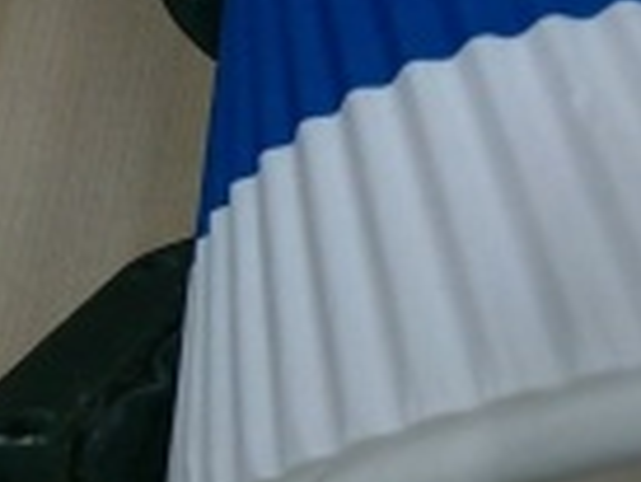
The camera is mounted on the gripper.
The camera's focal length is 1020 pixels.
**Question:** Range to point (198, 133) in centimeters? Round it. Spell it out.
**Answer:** Twenty centimetres

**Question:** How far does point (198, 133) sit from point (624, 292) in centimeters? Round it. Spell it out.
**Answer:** Sixteen centimetres

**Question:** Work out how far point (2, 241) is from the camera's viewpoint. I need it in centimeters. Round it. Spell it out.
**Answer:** Nineteen centimetres

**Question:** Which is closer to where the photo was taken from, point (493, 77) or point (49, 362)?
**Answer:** Point (493, 77)

